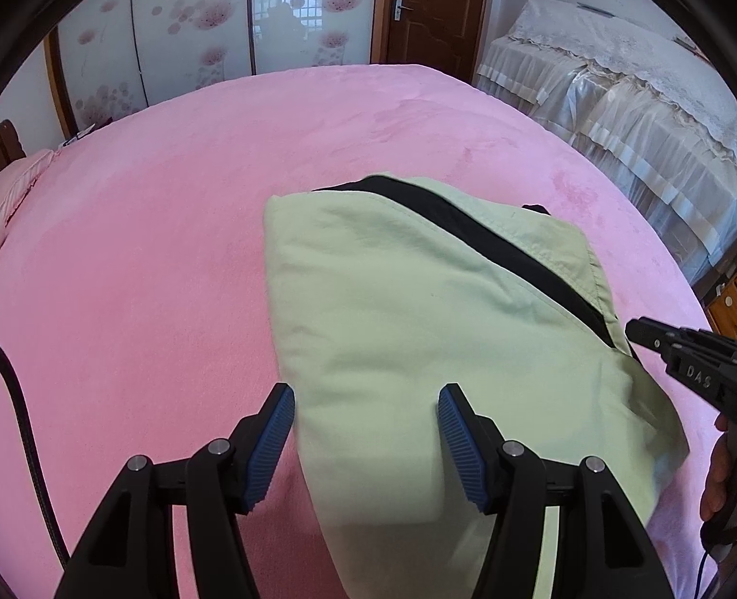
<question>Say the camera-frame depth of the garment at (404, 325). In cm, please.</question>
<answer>Maybe 15.4 cm.</answer>
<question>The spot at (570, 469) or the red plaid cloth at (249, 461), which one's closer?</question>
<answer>I can't see the red plaid cloth here.</answer>
